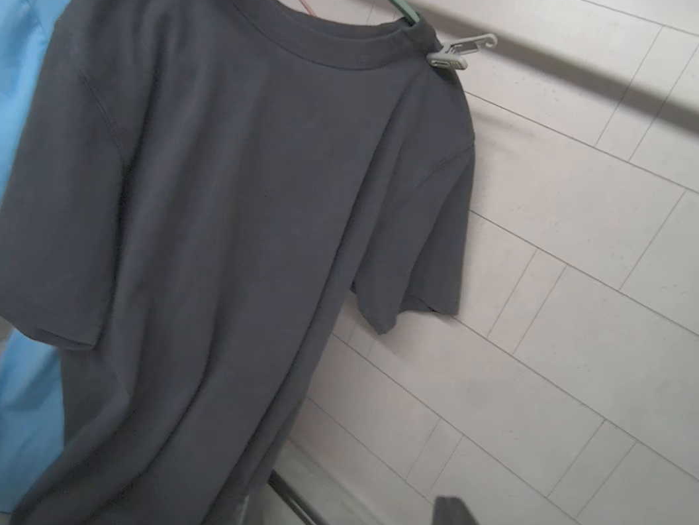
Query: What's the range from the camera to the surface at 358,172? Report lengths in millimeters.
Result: 439
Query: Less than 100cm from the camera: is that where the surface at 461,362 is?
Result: Yes
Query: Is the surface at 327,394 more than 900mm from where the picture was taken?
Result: No
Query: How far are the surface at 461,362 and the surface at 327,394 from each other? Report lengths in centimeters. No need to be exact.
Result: 22
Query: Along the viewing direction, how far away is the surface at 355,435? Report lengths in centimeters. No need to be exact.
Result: 69
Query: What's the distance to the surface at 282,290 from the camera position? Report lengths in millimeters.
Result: 461
